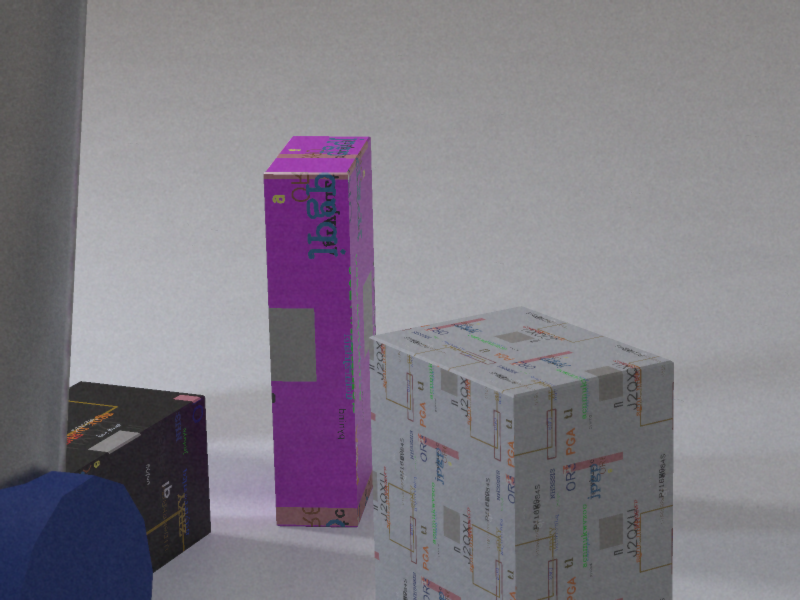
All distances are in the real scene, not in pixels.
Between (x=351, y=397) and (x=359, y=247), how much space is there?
7.1cm

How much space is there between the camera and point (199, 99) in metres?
2.247

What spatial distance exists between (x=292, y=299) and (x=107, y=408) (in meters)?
0.097

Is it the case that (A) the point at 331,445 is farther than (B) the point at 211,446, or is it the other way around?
(B) the point at 211,446

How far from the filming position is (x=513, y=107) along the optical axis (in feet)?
7.152

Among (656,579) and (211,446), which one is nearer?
(656,579)

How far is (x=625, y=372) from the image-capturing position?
849 millimetres

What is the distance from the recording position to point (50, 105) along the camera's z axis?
2.416 feet

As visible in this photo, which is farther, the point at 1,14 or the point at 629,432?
the point at 629,432

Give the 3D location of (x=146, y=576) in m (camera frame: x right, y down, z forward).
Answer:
(-0.077, 0.084, 0.784)

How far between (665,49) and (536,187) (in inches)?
23.55

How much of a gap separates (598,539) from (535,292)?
2.449 feet

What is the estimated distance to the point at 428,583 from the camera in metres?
0.889

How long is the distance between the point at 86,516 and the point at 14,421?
0.035 meters

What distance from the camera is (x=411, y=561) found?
89.7cm

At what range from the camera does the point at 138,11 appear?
2742 millimetres

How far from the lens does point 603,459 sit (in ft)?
2.794

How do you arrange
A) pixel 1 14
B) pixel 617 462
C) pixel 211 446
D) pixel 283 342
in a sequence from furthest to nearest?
pixel 211 446 → pixel 283 342 → pixel 617 462 → pixel 1 14

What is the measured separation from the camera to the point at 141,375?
144.6 cm

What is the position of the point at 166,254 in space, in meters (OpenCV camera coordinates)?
(-0.156, -0.030, 1.714)

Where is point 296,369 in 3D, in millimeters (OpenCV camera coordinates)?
(-48, 32, 1182)

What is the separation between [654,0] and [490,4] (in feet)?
0.573

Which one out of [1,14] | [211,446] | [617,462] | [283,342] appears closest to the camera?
[1,14]
